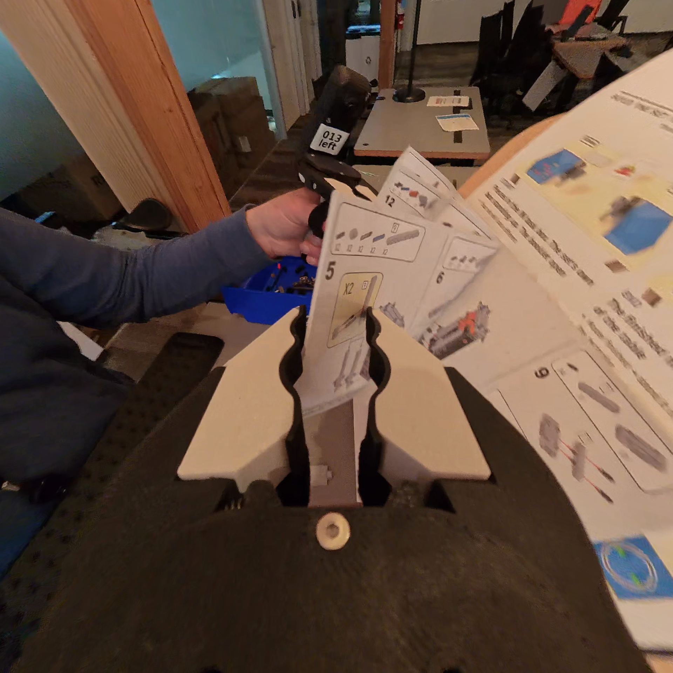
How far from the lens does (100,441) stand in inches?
15.54

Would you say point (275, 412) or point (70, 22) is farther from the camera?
point (70, 22)

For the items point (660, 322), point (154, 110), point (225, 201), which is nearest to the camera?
point (660, 322)

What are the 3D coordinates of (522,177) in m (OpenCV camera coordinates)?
(0.145, -0.124, 0.220)

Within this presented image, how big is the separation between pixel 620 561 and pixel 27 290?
568 millimetres

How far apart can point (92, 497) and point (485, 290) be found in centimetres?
49.7

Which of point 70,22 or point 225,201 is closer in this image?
point 70,22

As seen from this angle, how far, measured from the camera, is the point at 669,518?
0.405 ft

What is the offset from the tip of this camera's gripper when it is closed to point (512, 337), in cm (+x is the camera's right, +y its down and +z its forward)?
(11.8, 1.5, 3.7)

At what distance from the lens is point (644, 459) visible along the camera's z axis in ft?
0.438

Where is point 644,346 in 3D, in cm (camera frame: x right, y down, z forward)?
(15.8, 0.5, 14.5)

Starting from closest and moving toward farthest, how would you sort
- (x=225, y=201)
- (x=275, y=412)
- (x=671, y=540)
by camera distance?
(x=275, y=412) < (x=671, y=540) < (x=225, y=201)

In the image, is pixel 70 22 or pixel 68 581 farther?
pixel 70 22

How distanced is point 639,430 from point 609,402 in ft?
0.052

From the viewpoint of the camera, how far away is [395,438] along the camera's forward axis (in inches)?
2.76

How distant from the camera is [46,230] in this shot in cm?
35.3

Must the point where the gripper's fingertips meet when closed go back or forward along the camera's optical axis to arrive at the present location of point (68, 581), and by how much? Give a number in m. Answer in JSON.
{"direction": "back", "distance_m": 0.105}

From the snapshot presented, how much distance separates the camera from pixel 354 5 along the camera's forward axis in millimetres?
4510

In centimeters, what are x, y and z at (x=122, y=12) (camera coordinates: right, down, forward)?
(-34.9, -52.9, 46.1)

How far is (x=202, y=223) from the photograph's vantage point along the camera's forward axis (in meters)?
0.708

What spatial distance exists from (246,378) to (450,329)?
180mm

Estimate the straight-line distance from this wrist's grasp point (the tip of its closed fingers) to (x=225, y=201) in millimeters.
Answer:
787

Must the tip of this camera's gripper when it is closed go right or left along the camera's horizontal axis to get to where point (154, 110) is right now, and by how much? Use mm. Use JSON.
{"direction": "left", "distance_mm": 349}

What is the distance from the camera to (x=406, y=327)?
0.203 meters

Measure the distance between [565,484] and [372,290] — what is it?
0.147m

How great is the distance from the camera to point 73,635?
0.041 meters

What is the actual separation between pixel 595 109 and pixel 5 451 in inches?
24.28
